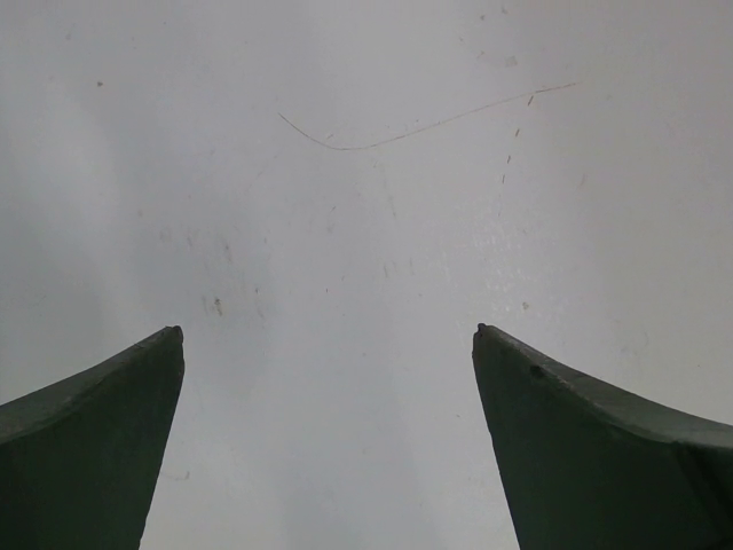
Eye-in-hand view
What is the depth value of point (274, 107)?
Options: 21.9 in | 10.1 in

10.1 in

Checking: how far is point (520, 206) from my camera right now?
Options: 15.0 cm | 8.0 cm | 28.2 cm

28.2 cm

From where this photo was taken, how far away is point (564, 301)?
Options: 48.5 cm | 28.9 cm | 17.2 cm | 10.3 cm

28.9 cm

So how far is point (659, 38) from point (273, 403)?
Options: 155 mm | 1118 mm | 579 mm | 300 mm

300 mm

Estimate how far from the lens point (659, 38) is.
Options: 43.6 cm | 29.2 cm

29.2 cm

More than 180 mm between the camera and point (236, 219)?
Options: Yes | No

Yes

